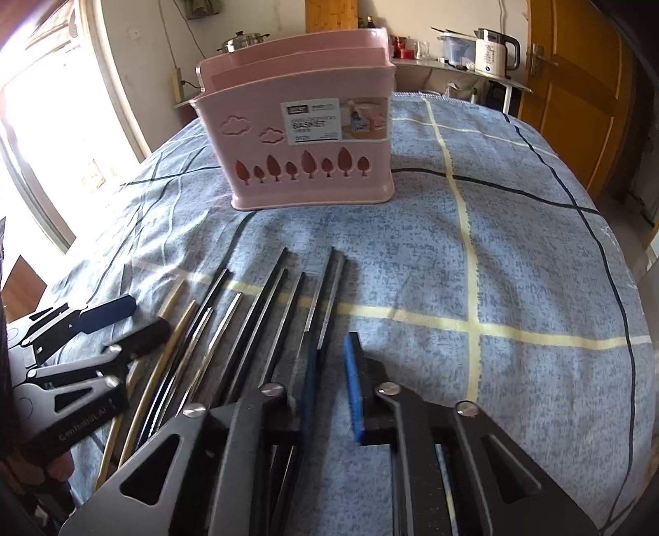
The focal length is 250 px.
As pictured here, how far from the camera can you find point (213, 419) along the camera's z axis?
0.227ft

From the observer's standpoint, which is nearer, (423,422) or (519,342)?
(423,422)

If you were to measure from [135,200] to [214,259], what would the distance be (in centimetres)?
23.2

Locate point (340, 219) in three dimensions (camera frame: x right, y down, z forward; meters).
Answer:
(0.009, -0.042, 0.185)

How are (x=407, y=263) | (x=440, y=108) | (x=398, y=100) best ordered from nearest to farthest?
(x=407, y=263)
(x=440, y=108)
(x=398, y=100)

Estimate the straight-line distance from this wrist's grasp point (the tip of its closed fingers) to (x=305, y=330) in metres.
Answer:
0.017

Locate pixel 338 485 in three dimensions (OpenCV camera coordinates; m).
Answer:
(0.005, 0.096, 0.087)

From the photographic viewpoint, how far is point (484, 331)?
120 mm

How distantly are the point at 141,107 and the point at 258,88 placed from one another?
1.410 m

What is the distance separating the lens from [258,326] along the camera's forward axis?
140 mm

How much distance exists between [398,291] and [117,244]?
0.986ft

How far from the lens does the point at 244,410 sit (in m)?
0.068

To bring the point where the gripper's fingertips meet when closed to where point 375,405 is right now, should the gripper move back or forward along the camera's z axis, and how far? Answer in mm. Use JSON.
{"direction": "back", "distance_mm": 52}

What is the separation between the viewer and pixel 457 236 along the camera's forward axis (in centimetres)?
16.1

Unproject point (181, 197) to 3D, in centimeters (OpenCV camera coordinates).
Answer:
(-16.6, -9.1, 24.4)

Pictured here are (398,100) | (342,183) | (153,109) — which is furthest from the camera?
(153,109)

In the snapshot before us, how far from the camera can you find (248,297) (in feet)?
0.508

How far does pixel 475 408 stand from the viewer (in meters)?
0.066

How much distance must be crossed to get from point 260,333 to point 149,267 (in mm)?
133

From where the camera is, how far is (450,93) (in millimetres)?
966

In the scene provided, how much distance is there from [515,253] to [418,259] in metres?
0.077

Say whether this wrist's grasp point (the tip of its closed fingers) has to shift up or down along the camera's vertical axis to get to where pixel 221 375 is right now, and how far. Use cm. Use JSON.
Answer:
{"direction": "down", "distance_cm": 1.8}

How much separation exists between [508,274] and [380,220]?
0.100 metres

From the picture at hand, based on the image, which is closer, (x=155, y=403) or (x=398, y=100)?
(x=155, y=403)

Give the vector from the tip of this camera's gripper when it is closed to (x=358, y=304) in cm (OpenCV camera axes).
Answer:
(1.6, -2.1, 1.4)

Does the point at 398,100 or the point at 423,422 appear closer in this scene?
the point at 423,422

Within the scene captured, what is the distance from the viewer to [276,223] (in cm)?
19.1
